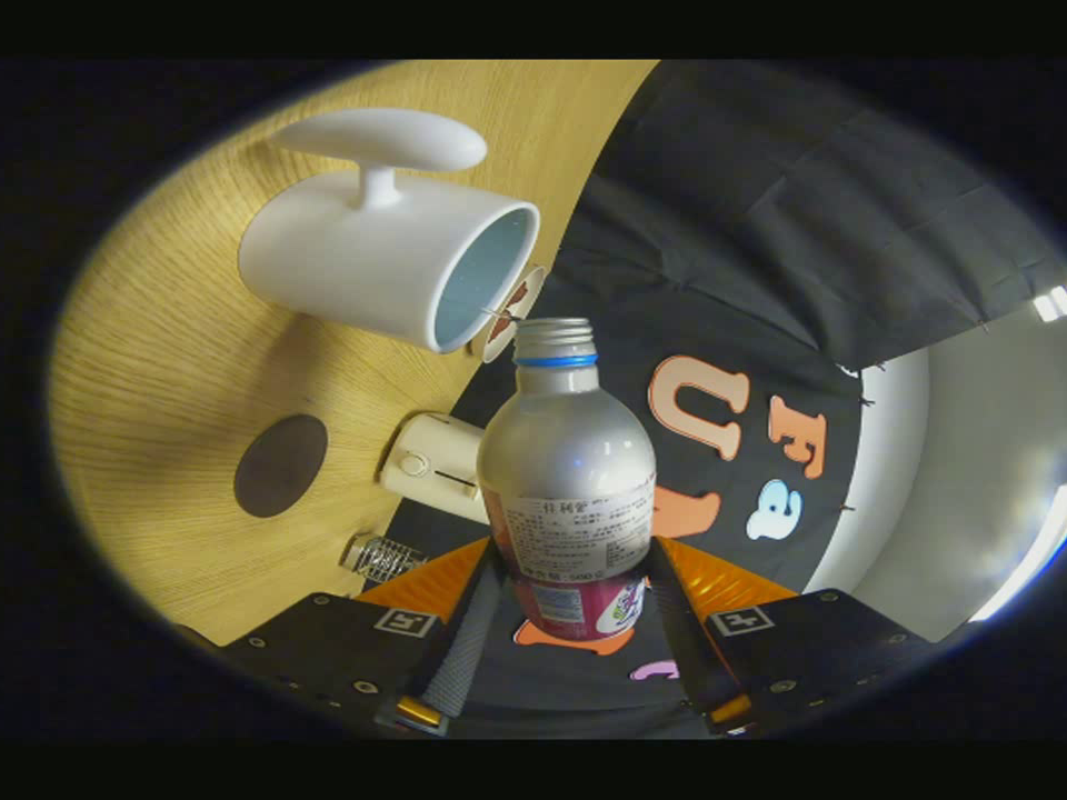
the bottle at (568, 451) aperture needed (cm) = 5.8
the bottle at (568, 451) z distance from camera (cm) = 10.4
